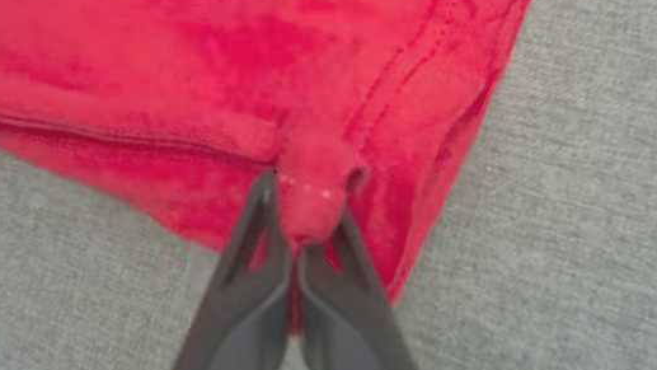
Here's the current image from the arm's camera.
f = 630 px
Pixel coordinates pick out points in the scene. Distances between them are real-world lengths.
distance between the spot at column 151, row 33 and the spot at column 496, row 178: 0.088 metres
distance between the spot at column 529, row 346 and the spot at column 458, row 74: 0.057 metres
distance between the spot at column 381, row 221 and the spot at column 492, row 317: 0.031 metres
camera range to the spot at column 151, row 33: 0.150 metres
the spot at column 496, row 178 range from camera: 0.138 metres
